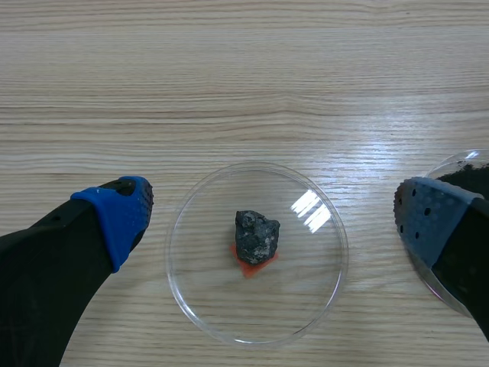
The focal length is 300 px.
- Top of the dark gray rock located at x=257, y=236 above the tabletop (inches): 0.9
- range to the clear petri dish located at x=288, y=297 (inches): 6.2
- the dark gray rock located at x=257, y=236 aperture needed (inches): 0.9
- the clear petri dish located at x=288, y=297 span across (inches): 3.8
